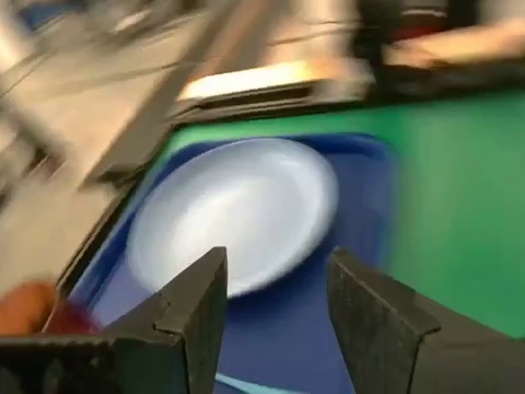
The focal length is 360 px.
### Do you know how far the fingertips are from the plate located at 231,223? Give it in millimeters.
~321 millimeters

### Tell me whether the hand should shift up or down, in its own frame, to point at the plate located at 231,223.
down

